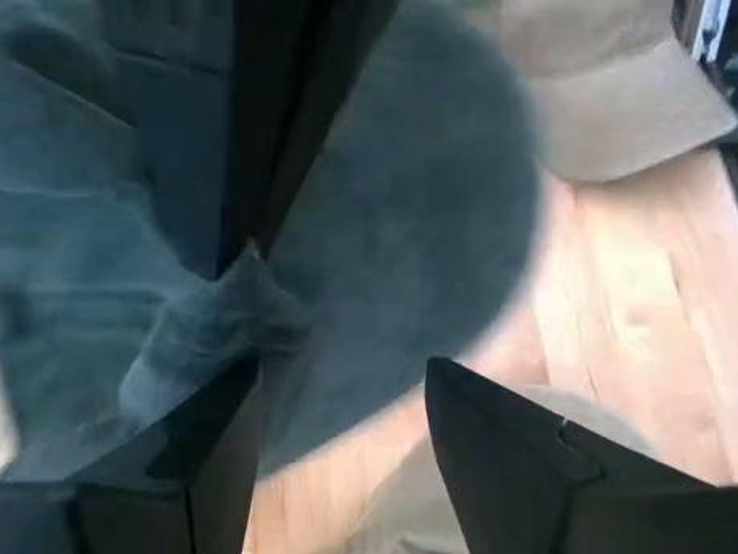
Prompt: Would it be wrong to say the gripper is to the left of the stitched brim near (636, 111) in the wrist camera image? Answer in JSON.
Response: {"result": "no"}

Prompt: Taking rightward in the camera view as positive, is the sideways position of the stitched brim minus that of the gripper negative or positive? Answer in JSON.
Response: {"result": "positive"}

